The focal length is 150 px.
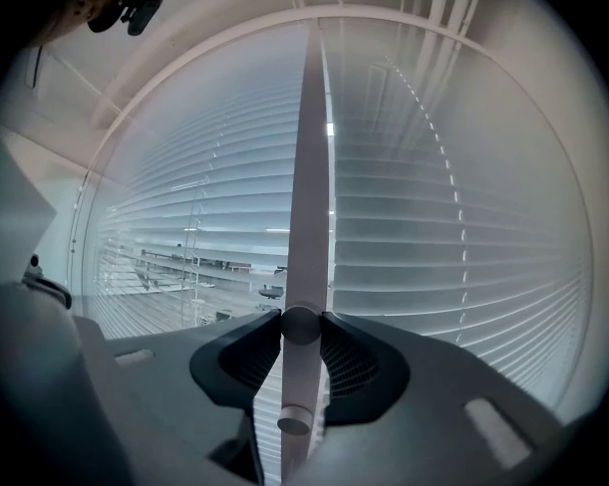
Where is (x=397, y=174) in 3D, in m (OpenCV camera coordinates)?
(0.116, -0.085, 0.161)

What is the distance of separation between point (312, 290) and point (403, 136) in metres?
0.238

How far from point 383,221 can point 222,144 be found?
0.285 m

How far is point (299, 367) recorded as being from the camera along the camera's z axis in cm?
9.7

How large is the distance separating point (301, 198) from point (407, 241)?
12.8 cm

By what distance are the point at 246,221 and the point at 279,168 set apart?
0.276 ft

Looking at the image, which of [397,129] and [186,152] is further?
[186,152]

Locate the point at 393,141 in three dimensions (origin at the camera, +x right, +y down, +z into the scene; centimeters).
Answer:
(12.3, -14.0, 16.7)

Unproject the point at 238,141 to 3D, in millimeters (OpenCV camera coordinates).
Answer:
(-111, -170, 214)

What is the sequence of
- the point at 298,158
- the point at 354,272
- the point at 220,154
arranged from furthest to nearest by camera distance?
the point at 220,154
the point at 354,272
the point at 298,158

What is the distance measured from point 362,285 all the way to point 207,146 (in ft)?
1.127

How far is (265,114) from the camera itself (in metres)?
0.214

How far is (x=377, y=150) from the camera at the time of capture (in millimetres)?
168

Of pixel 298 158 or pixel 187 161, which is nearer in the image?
pixel 298 158

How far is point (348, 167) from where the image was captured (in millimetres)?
170

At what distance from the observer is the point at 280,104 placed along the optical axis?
0.212 meters

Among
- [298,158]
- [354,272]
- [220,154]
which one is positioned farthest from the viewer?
[220,154]

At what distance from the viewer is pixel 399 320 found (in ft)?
0.462

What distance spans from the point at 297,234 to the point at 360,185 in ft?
0.358

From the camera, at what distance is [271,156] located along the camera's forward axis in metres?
0.196

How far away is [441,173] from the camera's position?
0.152m

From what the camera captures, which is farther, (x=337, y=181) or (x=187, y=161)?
(x=187, y=161)

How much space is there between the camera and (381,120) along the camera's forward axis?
0.174 metres
